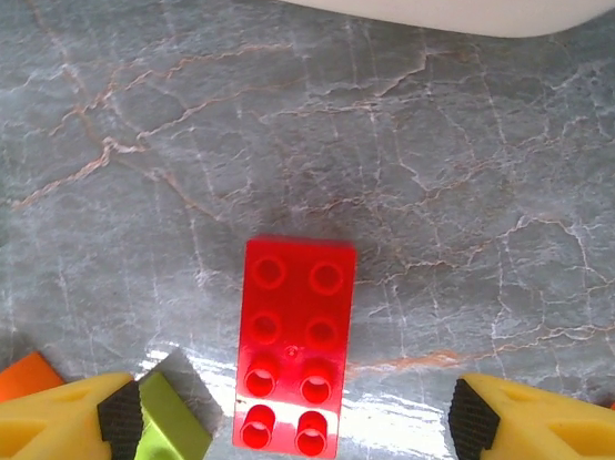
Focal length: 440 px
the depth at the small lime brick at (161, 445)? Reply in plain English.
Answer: The small lime brick at (161, 445) has a depth from the camera of 13.1 centimeters.
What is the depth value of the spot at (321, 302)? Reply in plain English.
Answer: Measured from the camera, the spot at (321, 302) is 12.3 centimeters away.
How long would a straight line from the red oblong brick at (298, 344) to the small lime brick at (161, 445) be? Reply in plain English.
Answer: The straight-line distance between the red oblong brick at (298, 344) and the small lime brick at (161, 445) is 5.4 centimeters.
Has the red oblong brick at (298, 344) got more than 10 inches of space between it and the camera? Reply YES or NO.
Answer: NO
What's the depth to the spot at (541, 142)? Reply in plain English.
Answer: Measured from the camera, the spot at (541, 142) is 13.4 centimeters away.
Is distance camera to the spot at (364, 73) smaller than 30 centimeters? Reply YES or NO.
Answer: YES
